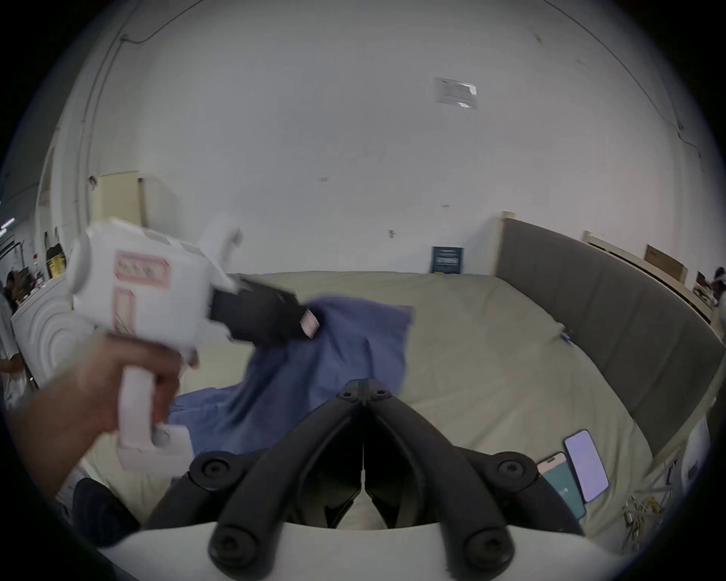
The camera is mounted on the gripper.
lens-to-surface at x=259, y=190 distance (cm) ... 97.5
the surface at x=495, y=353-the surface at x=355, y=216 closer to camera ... surface at x=495, y=353
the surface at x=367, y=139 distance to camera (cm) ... 86.2
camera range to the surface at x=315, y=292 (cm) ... 84.3
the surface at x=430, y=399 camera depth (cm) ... 38.3
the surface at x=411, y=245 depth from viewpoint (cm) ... 107.5
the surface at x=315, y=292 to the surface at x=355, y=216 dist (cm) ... 44.2
